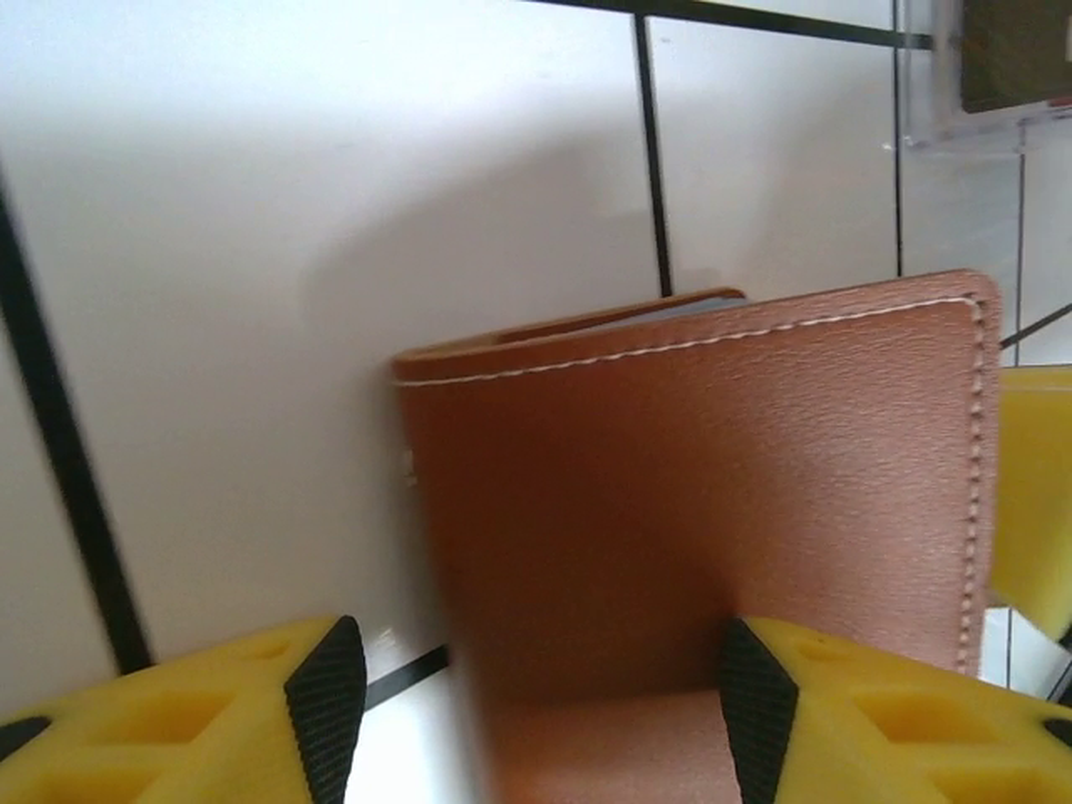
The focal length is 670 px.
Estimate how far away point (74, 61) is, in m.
0.069
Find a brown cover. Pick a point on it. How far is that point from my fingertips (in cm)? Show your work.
Where the fingertips would meet: at (542, 647), depth ≈ 9.4 cm
Brown cover: at (633, 484), depth ≈ 8.6 cm
Forward = object depth − fingertip depth = 8.6 − 9.4 = -0.8 cm
Right of the fingertips ≈ 1.2 cm
Down from the fingertips ≈ -2.4 cm
Straight-line distance = √(forward² + right² + down²) = √((-0.8)² + 1.2² + (-2.4)²) = 2.8 cm
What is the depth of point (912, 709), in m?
0.070
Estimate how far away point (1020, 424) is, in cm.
9.2
